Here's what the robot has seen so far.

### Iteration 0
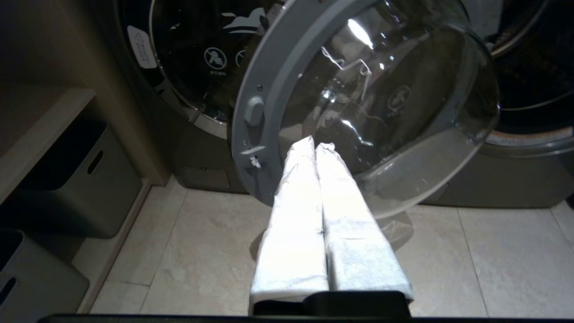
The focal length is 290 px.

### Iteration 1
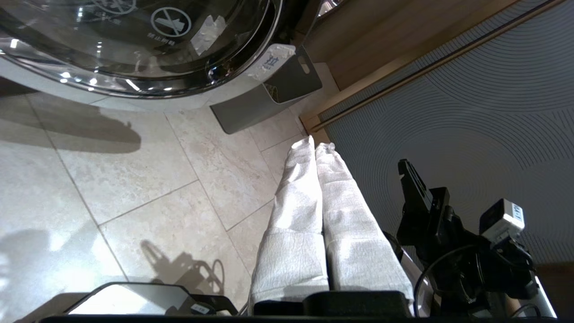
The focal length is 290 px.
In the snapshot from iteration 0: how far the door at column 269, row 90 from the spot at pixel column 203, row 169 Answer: 70.8 cm
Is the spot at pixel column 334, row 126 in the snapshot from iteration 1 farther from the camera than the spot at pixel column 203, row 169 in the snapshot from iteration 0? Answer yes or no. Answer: yes
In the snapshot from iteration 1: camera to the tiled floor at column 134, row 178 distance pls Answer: 88.3 cm
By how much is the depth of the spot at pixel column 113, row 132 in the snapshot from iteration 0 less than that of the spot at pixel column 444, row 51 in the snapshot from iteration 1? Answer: 18.8 cm
